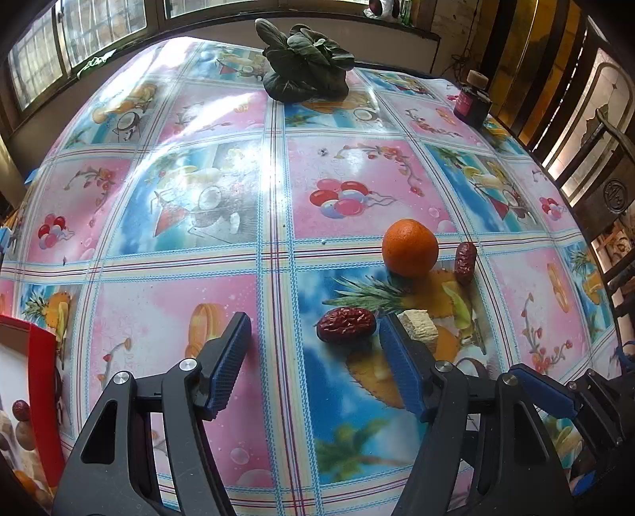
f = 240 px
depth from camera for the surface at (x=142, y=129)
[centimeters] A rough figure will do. 21
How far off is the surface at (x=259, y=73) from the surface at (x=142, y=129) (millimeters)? 211
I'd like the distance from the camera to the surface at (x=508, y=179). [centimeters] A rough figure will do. 23
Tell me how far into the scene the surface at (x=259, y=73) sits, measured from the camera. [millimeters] 304
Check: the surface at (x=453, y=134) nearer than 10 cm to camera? no
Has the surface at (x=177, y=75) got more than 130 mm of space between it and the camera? yes
